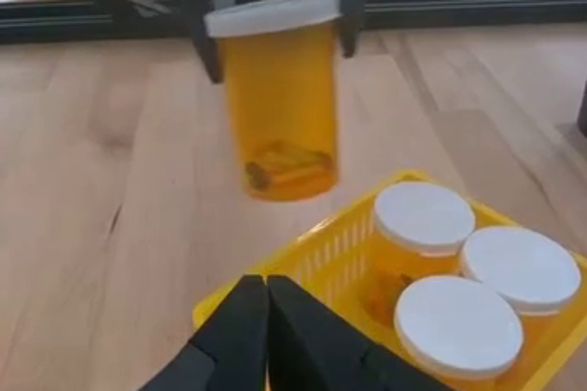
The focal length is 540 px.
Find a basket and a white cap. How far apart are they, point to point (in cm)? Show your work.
Basket: at (323, 260), depth ≈ 26.7 cm
White cap: at (457, 324), depth ≈ 20.4 cm
Difference in the image plane ≈ 4.4 cm
Depth difference = 26.7 − 20.4 = 6.3 cm
Total distance = √(difference in the image plane² + depth difference²) = √(4.4² + 6.3²) = 7.7 cm
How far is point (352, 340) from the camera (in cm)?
7.5
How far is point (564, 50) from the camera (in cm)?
51.8
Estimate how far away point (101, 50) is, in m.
0.563
